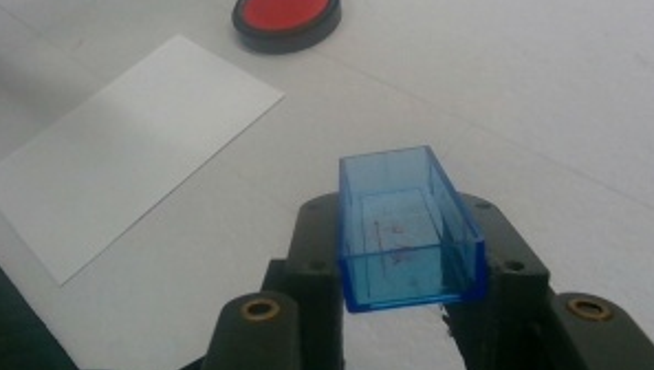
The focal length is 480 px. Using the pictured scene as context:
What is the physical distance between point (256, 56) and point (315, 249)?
0.236 meters

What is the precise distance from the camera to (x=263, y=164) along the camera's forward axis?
9.67 inches

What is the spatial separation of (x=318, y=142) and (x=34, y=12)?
0.274m

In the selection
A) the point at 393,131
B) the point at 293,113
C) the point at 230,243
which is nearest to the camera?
the point at 230,243

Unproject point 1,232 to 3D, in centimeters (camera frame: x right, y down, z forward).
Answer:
(-16.6, 2.4, 25.0)

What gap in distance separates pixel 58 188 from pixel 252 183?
108 millimetres

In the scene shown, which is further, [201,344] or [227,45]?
[227,45]

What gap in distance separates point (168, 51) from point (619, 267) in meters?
0.282

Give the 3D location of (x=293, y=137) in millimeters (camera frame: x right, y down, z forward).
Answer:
(-17, -24, 252)

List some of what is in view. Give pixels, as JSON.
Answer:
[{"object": "thin clear-blue cap", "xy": [410, 232]}]

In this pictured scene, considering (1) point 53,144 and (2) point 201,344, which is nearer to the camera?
(2) point 201,344

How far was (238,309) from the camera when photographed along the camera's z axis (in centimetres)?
7.1

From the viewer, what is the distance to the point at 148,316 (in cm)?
20.6

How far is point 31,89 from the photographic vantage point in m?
0.319

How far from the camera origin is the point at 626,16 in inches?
10.36

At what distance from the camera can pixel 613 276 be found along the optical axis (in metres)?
0.178

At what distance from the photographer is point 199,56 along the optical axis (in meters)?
0.309

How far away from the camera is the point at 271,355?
0.200ft
